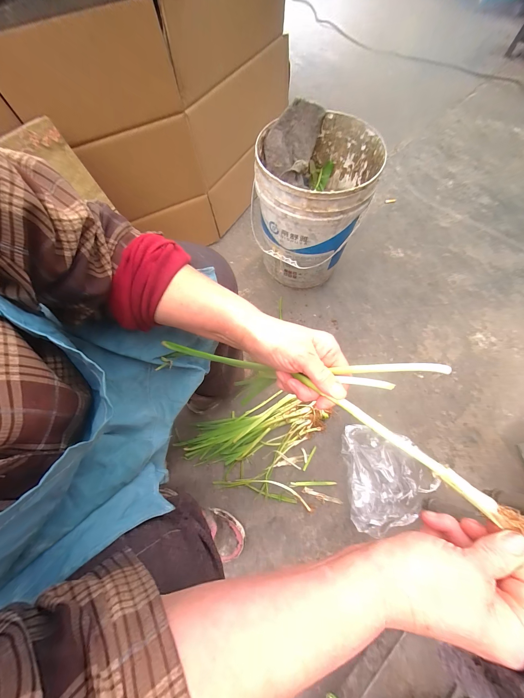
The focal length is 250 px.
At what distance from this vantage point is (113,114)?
1.891 feet

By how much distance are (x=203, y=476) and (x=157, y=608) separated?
0.511 m

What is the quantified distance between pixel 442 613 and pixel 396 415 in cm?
63.2

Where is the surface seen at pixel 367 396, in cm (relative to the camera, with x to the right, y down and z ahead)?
(31.2, 13.9, 73.5)

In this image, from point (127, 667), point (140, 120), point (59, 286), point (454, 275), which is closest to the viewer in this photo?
point (127, 667)

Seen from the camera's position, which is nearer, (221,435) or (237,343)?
(237,343)

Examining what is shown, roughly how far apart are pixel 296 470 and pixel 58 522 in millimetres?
540

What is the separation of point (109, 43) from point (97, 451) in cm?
73.2

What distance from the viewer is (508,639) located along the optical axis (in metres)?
0.142

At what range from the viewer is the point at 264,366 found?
264 mm

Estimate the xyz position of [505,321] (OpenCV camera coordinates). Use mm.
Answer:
(817, -92, 835)

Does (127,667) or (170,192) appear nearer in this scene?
(127,667)

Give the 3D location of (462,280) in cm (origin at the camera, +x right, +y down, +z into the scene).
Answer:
(71.3, -24.3, 88.4)

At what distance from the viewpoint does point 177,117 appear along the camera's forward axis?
0.587 metres

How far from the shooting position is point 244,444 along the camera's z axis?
0.678 metres

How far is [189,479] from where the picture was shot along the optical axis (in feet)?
2.176

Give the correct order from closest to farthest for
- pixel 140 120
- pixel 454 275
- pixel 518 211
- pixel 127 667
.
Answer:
1. pixel 127 667
2. pixel 140 120
3. pixel 454 275
4. pixel 518 211

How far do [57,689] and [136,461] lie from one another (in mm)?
202

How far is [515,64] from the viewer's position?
4.559ft

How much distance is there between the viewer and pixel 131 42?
46.5 cm

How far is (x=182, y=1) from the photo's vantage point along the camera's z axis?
51.7 centimetres

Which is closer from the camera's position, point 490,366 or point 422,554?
point 422,554

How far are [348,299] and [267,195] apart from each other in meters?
0.429
